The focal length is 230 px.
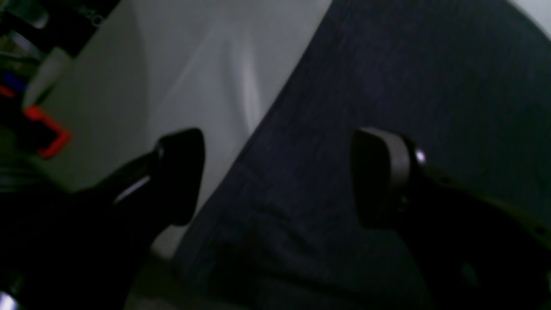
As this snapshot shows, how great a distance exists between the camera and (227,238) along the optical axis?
0.225m

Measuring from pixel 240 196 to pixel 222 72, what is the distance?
0.131m

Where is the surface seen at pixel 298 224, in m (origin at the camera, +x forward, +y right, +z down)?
(0.228, 0.018, 0.065)

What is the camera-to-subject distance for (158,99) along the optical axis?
0.242 meters

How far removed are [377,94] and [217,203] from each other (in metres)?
0.200

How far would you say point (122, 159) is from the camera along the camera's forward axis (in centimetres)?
23.4

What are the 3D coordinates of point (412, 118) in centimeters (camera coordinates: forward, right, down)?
(24.7, 14.0, -4.1)

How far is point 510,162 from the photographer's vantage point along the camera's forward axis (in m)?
0.239

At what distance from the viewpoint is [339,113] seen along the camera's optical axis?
24.5 centimetres

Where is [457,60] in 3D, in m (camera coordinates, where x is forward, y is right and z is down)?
(0.255, 0.195, -0.106)

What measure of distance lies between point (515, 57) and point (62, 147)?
0.495m

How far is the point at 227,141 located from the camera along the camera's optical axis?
0.240 meters

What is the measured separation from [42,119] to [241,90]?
19.8cm

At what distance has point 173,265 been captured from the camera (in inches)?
8.76

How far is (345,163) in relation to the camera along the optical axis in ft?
0.781

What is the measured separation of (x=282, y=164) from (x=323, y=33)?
0.150 metres

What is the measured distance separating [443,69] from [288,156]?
0.195 meters

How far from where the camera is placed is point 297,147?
24.0cm
